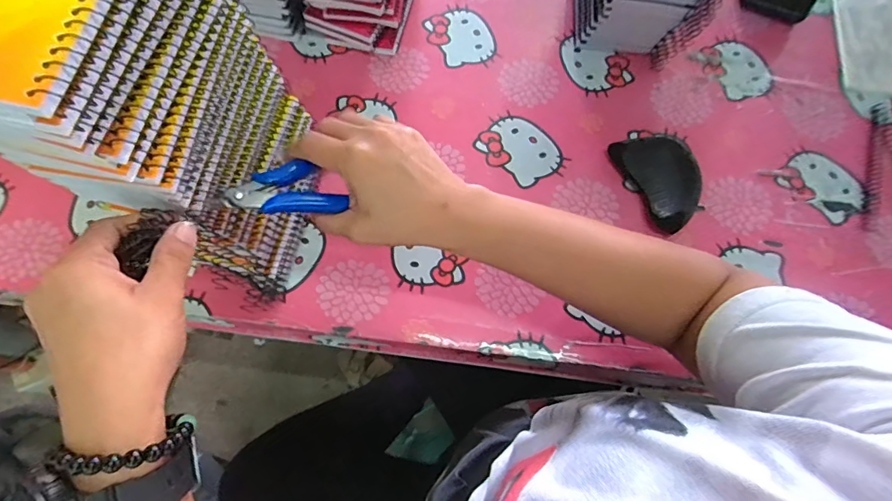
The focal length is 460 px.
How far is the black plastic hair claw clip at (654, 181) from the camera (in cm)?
46.6
